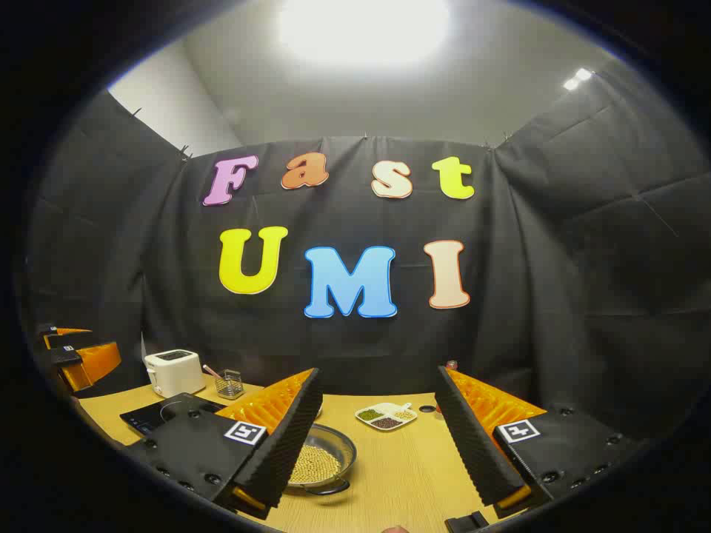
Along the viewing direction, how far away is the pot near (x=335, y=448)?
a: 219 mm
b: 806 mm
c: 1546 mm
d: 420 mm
d
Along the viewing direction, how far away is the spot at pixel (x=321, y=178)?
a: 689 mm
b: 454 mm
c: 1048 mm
c
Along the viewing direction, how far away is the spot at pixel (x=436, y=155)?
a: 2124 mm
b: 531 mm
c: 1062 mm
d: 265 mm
c
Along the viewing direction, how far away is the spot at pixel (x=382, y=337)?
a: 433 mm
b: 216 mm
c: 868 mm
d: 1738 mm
c
